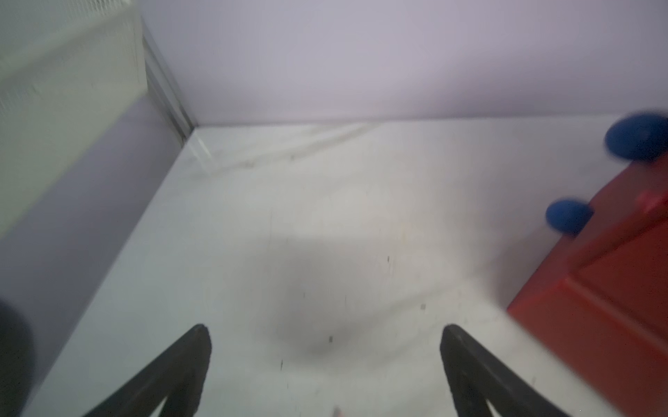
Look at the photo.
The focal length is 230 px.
1. Can you measure the point at (506, 392) to the point at (374, 146)? Report lengths in mm.
301 mm.
2. How far does the camera sit from the point at (100, 88)? Report lengths in mm.
152 mm.
3. The point at (533, 248) closer than the point at (506, 392)?
No.
4. between the point at (556, 215) and the point at (530, 371) which is further from camera
The point at (556, 215).
